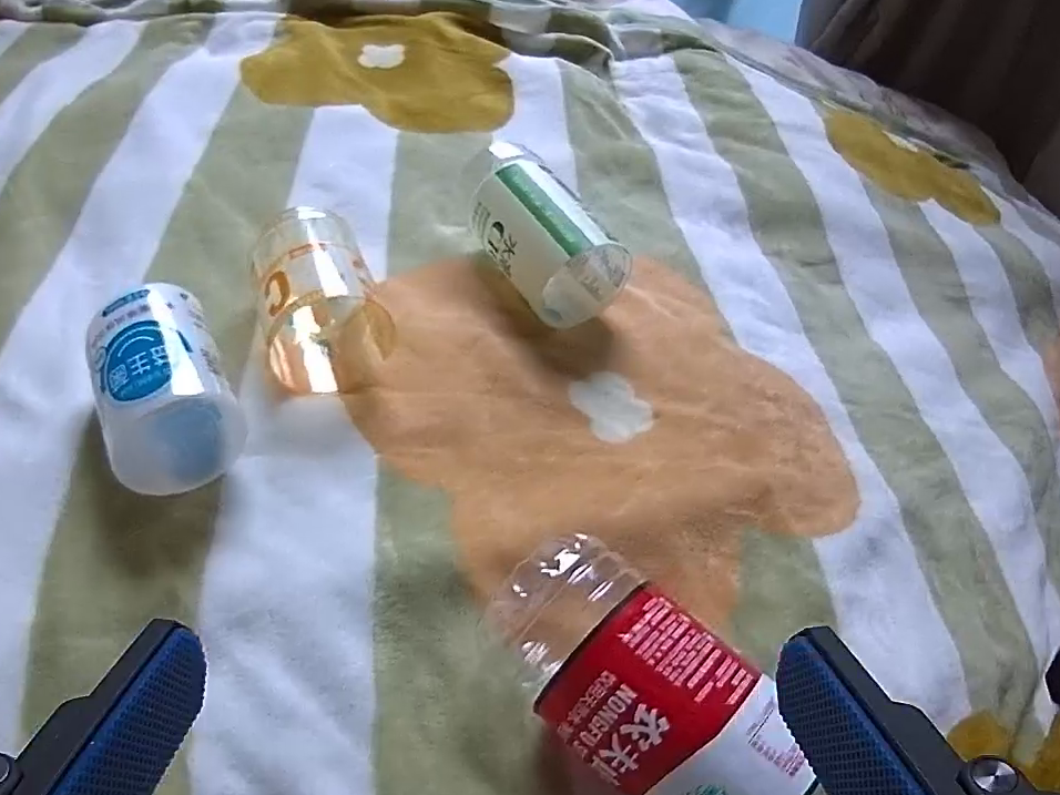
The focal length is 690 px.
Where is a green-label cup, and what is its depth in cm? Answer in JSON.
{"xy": [550, 234], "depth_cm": 35.1}
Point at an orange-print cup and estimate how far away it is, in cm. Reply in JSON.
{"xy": [317, 306], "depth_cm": 28.9}
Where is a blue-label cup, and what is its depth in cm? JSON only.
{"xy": [162, 389], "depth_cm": 23.6}
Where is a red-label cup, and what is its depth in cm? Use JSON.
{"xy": [661, 722], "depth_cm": 19.3}
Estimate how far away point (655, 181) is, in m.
0.51
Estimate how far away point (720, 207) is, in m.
0.50
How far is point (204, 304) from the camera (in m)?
0.34
